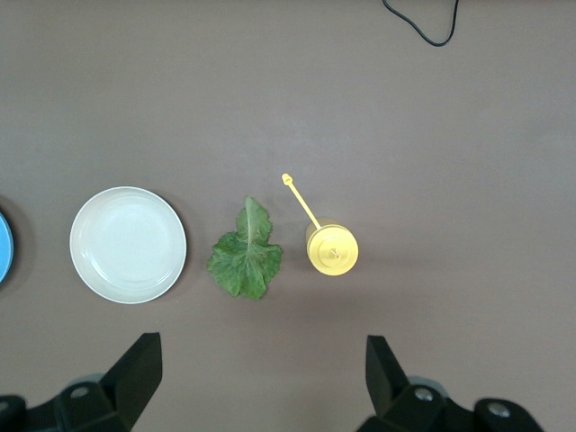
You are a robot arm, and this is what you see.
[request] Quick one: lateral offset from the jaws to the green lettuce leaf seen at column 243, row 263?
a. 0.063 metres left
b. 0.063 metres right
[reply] a
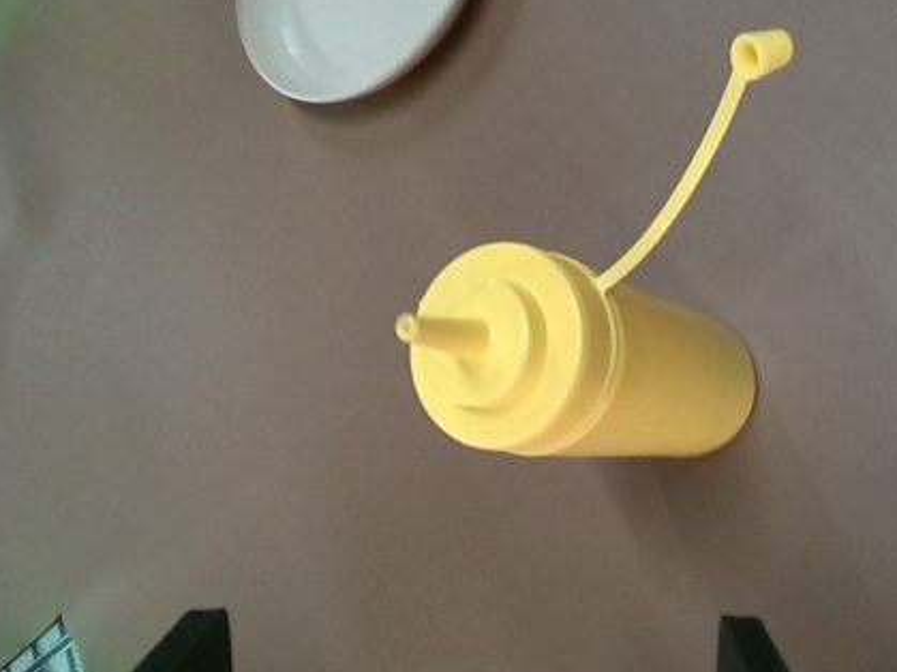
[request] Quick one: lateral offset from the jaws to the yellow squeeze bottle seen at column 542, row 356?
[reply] 0.013 metres right
